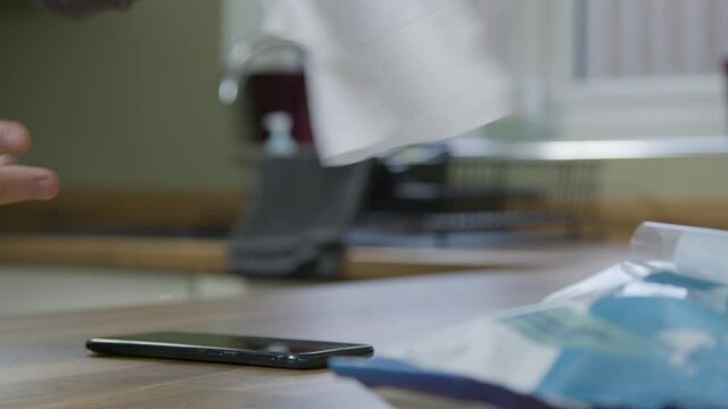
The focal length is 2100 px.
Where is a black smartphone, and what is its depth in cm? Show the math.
Position in the image: (228, 348)
Edge pixels: (87, 343), (373, 352)
Span in pixels = √((373 - 87)² + (352 - 343)²) = 286 px
Physical span ≈ 14.2 cm
Depth = focal length · physical span / span in pixels = 2100 · 14.2 / 286 = 104.3 cm
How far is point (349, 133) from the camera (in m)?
1.011
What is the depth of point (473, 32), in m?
0.992
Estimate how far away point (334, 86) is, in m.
1.013
